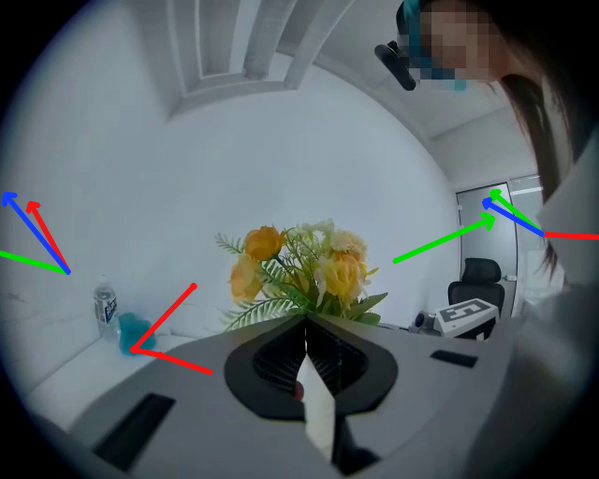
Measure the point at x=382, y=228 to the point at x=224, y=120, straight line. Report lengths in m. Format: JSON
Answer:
{"estimate_m": 0.931}
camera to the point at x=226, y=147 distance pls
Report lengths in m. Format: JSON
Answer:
{"estimate_m": 0.442}
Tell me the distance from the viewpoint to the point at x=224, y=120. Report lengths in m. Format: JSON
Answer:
{"estimate_m": 0.436}
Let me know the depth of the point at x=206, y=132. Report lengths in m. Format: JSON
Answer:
{"estimate_m": 0.411}
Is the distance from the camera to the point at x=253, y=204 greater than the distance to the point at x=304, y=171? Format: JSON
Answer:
{"estimate": false}
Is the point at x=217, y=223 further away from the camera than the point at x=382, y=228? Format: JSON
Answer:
{"estimate": false}
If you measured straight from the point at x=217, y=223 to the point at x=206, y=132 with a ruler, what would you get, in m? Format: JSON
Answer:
{"estimate_m": 0.380}
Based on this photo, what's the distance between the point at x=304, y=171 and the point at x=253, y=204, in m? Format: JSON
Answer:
{"estimate_m": 0.259}
